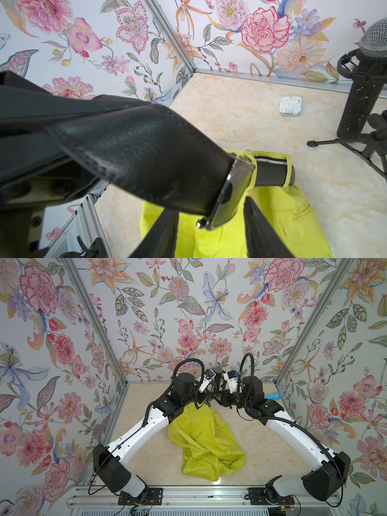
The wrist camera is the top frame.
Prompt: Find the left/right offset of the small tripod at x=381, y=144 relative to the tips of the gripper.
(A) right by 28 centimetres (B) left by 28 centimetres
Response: (A)

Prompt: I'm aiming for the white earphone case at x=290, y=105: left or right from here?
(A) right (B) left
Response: (A)

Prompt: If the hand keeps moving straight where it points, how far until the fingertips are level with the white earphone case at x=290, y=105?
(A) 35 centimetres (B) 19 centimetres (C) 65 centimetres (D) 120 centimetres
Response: (A)

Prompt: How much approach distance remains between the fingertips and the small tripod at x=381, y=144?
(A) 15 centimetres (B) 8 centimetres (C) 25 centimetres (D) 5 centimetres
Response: (A)

